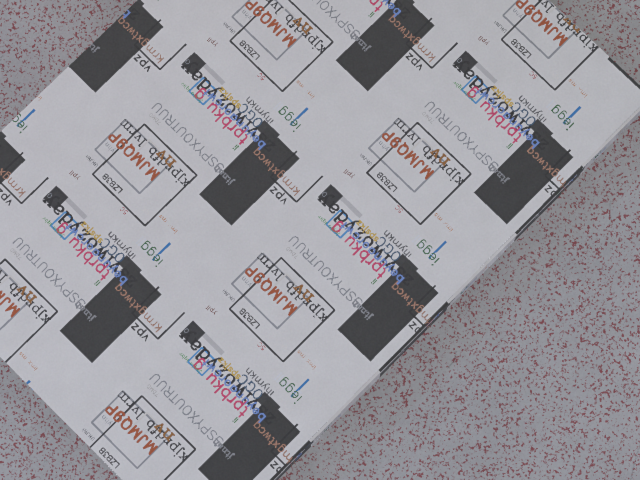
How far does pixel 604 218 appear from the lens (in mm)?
849

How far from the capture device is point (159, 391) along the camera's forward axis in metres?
0.822

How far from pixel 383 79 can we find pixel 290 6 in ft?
0.140

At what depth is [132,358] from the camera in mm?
824

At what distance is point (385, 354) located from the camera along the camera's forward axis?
824mm

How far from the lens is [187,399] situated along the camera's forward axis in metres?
0.821

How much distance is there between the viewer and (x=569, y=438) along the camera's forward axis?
0.835 metres

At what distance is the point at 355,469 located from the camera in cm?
83.3

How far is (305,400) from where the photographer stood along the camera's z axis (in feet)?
2.695

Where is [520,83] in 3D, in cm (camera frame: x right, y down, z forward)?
(7.1, -5.6, 84.2)

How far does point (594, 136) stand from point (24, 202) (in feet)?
0.663

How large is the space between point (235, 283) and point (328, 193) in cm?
4.6

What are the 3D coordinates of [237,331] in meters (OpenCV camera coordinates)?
(-0.029, 0.032, 0.826)

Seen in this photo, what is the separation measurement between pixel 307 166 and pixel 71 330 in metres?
0.101

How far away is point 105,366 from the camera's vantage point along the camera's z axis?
824 millimetres

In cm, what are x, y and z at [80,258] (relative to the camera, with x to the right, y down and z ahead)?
(-8.4, 0.6, 83.1)

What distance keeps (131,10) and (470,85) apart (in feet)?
0.406

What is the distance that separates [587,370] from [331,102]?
5.16 inches
